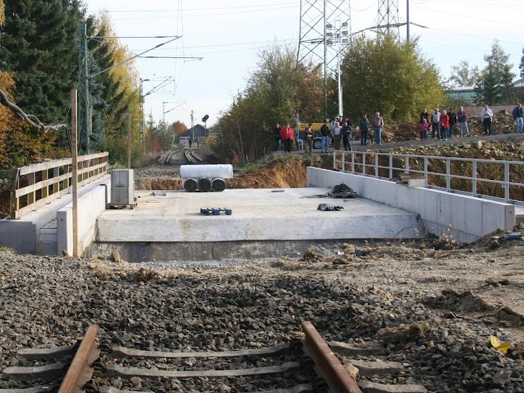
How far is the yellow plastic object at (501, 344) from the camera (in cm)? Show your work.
Endpoints: (489, 338), (510, 350)
Physical size ≈ 18.2 cm
Size in the image = √((510 - 489)² + (350 - 338)²) = 24 px
Focal length ≈ 700 px
Distance = focal length · physical size / size in the image = 700 · 18.2 / 24 = 530.8 cm
